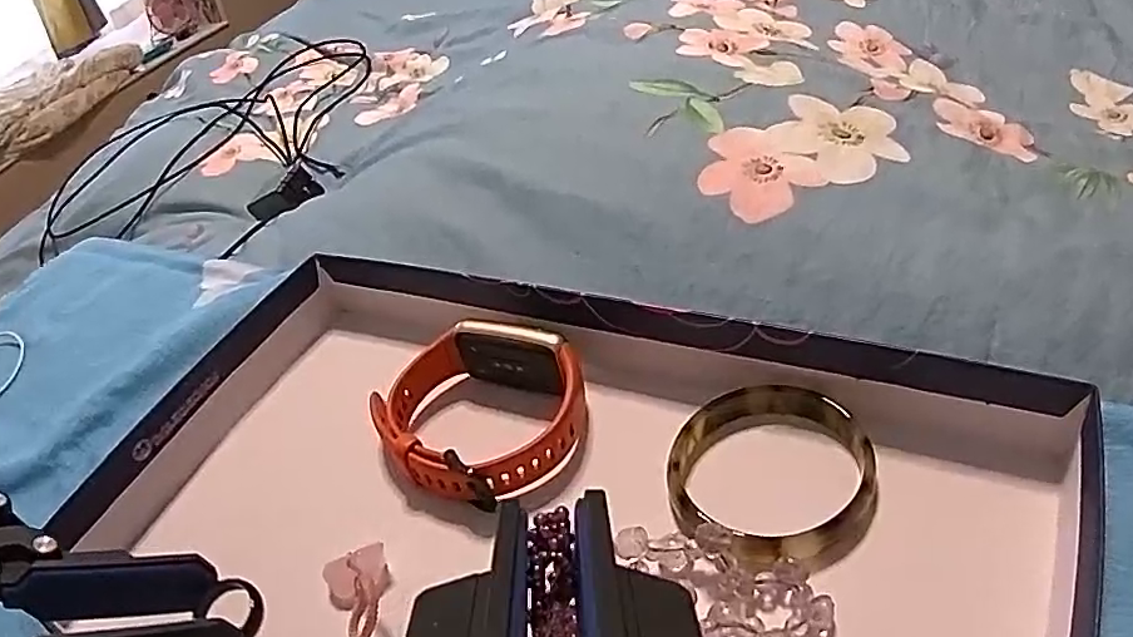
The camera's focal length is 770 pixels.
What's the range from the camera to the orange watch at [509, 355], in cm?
26.1

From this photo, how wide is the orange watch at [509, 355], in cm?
6.7

